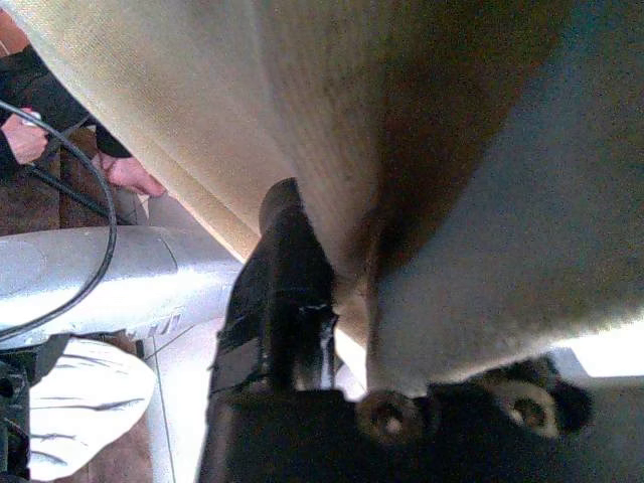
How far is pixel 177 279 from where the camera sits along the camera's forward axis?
0.320m

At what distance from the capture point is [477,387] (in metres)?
0.064

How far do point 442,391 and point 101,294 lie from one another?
0.282 meters

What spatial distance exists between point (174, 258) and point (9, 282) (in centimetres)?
10.5

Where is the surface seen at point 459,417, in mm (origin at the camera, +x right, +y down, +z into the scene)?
(20, 27, 60)

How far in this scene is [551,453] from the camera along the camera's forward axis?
0.056 metres

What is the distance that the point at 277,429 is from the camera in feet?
0.203

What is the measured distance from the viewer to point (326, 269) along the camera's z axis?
0.067m

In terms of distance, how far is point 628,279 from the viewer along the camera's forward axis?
0.209ft

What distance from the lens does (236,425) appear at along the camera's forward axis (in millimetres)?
63

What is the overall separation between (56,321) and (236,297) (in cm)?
25.7

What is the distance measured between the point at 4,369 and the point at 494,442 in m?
0.301

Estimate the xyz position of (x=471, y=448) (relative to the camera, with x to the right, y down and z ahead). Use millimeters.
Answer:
(21, 30, 57)

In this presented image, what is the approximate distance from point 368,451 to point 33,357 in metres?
0.284

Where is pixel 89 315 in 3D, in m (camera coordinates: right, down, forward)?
(-0.163, 0.055, 0.284)

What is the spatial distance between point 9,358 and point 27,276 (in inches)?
2.03

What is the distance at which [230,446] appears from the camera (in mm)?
61

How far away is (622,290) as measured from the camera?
2.53 inches
